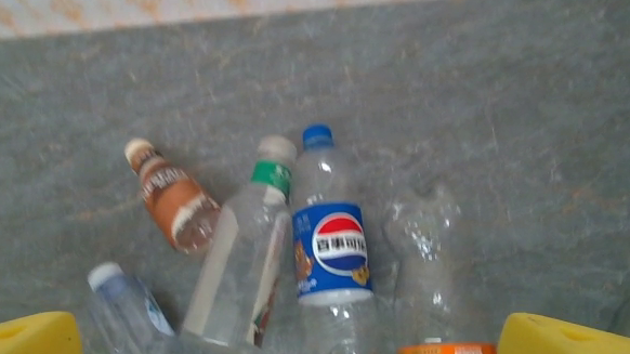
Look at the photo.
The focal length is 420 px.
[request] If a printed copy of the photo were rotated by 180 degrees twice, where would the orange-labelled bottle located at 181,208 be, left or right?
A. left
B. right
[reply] A. left
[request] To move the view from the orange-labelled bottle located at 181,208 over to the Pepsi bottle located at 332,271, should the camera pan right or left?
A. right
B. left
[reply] A. right
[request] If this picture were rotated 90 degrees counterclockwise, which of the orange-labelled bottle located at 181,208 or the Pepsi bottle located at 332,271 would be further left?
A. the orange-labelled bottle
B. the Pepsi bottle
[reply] A. the orange-labelled bottle
